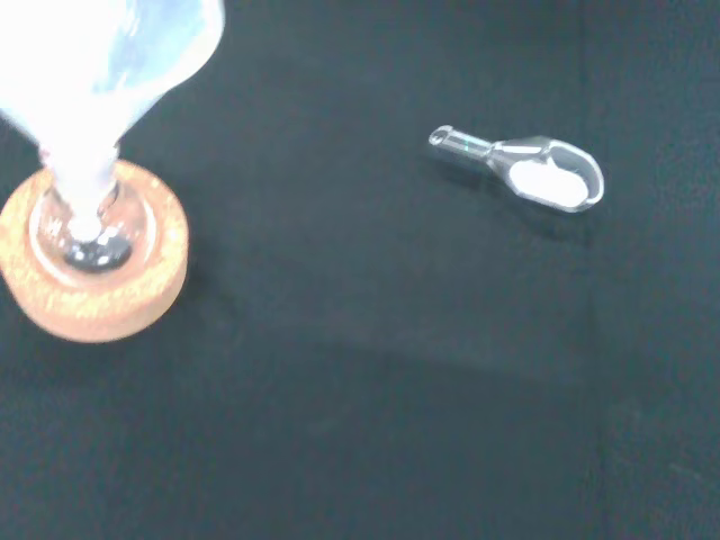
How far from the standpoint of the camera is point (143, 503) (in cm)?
29.4

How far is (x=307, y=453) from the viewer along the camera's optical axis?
0.319m

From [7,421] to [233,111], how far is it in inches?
7.60

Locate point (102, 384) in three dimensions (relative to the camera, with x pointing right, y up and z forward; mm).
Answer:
(-116, -51, 309)

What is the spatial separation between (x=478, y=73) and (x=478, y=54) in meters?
0.016

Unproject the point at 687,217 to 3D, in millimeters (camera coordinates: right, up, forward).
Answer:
(205, 34, 437)

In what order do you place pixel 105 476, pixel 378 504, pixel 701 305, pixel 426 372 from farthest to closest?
pixel 701 305 → pixel 426 372 → pixel 378 504 → pixel 105 476

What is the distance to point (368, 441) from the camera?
12.93 inches

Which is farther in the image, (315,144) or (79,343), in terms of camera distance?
(315,144)

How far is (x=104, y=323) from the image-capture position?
0.297 m

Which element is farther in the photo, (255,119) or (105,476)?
(255,119)

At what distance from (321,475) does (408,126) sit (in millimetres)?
208

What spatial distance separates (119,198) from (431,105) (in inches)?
8.09

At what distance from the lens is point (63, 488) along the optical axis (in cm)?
28.9

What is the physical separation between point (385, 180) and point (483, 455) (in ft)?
0.518

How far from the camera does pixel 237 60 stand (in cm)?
39.7

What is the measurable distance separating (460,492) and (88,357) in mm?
184

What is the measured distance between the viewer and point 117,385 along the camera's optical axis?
1.018ft

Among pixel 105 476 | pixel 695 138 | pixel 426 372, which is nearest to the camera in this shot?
pixel 105 476

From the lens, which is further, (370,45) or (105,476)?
(370,45)

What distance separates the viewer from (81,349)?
1.025 ft

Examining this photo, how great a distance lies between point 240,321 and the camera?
336mm

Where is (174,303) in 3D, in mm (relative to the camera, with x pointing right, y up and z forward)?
(-90, -15, 331)
